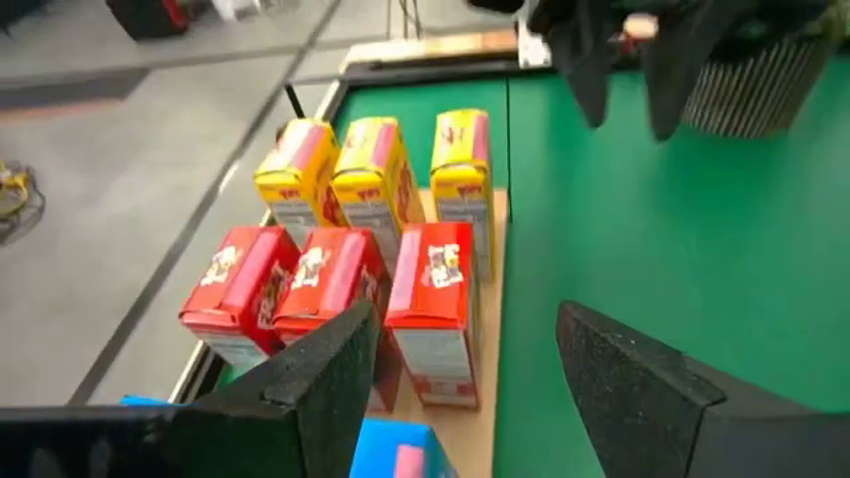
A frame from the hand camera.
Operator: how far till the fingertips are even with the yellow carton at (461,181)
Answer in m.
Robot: 0.190
